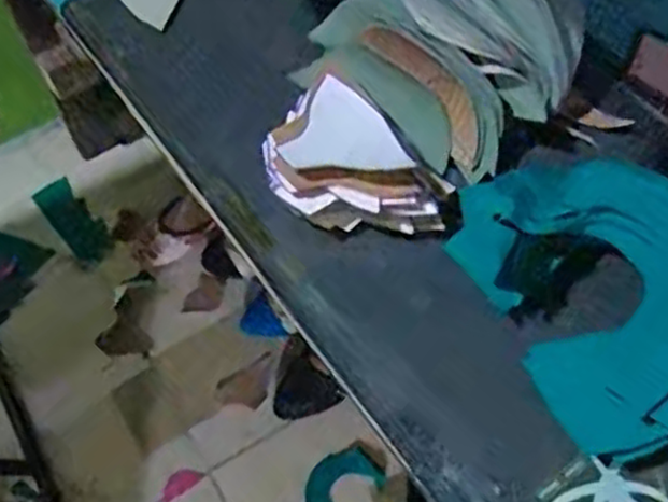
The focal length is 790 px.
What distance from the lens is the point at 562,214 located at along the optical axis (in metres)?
0.371

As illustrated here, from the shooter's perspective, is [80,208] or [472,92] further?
[80,208]

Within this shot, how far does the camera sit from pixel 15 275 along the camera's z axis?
1215mm

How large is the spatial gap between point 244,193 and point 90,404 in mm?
709

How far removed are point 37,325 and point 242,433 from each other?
34.2 cm

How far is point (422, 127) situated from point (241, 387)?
2.255ft

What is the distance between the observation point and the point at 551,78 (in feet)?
1.402

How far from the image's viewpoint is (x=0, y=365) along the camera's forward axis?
3.598 ft

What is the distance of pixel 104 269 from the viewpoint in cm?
115.3

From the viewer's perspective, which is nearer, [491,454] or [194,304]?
[491,454]

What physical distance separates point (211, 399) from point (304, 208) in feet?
2.306

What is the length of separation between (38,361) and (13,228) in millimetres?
313

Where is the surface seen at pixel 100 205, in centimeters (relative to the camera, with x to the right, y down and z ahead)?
(-38.5, -7.6, 131.3)

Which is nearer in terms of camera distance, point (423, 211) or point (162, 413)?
point (423, 211)

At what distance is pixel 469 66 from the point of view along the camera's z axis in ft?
1.352

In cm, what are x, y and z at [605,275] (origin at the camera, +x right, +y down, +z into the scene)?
(13.0, 1.2, 37.3)

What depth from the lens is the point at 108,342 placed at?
1108 millimetres

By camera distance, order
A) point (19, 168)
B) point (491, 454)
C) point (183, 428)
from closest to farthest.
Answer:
1. point (491, 454)
2. point (183, 428)
3. point (19, 168)

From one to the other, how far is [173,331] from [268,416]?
0.191 meters

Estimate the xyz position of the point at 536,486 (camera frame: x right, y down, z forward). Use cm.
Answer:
(8.8, 10.2, 33.7)

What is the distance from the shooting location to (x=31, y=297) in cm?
118.6

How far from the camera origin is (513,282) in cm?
37.3

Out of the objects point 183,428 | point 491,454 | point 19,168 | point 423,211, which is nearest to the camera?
point 491,454
